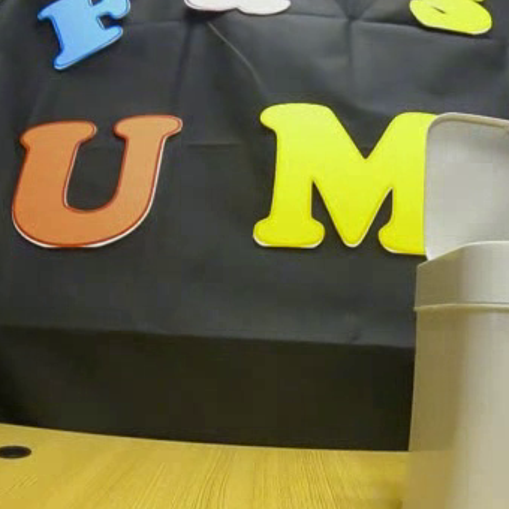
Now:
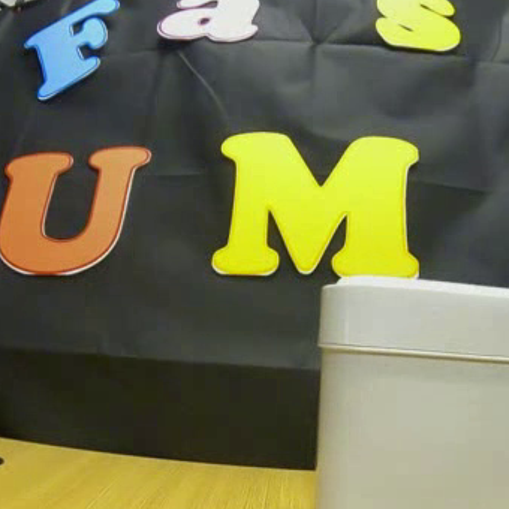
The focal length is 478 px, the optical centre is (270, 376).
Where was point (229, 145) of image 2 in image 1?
[269, 115]
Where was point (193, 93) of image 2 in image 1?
[226, 64]
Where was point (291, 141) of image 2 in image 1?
[333, 113]
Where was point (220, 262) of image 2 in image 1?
[262, 234]
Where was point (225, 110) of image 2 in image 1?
[261, 80]
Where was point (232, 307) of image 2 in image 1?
[274, 281]
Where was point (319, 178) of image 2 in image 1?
[363, 151]
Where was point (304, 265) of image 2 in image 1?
[350, 238]
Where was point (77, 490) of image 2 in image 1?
[122, 479]
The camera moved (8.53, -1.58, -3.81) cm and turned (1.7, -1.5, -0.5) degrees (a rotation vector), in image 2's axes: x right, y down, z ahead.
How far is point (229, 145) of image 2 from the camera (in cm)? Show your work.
Same point in image 1: (269, 115)
Lens distortion: too large to triangulate
Estimated depth ≈ 73.5 cm
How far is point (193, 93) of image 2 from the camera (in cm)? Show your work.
Same point in image 1: (226, 64)
Lens distortion: too large to triangulate
Estimated depth ≈ 73.7 cm
